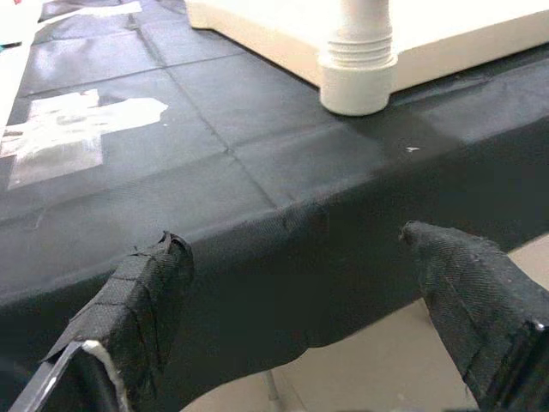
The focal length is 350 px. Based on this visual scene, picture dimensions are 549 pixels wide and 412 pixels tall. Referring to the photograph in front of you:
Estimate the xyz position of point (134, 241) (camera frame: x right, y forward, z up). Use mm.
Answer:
(-70, 172, -15)

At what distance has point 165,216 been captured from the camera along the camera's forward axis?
0.186 meters

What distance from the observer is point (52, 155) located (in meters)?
0.243

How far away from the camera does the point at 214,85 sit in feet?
1.074

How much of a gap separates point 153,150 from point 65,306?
121 millimetres

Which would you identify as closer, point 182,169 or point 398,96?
point 182,169

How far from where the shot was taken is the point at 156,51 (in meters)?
0.417

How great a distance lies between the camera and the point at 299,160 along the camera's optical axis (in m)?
0.222

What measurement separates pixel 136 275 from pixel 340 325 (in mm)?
173

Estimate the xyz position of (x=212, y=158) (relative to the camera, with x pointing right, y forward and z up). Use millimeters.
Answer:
(-42, 229, 34)

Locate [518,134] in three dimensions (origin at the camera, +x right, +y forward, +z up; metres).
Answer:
(0.160, 0.228, 0.051)

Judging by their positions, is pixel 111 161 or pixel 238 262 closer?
pixel 238 262

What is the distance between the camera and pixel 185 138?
9.91 inches

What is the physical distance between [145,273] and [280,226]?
0.365 feet

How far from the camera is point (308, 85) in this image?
31.5 cm

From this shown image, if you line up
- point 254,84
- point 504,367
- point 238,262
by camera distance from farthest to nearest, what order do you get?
point 254,84 > point 238,262 > point 504,367

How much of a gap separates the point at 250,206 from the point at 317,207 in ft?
0.119

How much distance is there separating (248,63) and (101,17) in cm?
37.7

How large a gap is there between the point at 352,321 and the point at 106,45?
0.455m

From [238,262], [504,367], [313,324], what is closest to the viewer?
[504,367]

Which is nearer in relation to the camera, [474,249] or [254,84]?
[474,249]

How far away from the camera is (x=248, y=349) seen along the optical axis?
0.201 m

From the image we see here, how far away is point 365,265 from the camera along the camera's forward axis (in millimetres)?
209
